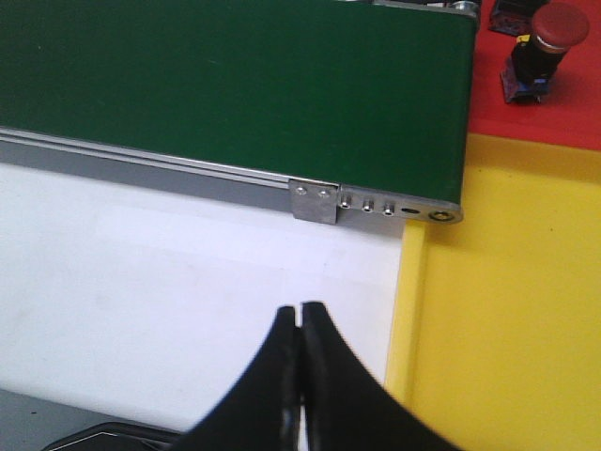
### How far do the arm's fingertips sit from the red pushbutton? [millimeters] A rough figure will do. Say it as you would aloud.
Three hundred eight millimetres

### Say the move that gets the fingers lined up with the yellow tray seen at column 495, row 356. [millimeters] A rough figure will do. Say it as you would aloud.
Right one hundred thirty-one millimetres / down one hundred twenty-nine millimetres

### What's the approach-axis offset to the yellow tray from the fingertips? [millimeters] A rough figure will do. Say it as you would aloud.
One hundred sixty millimetres

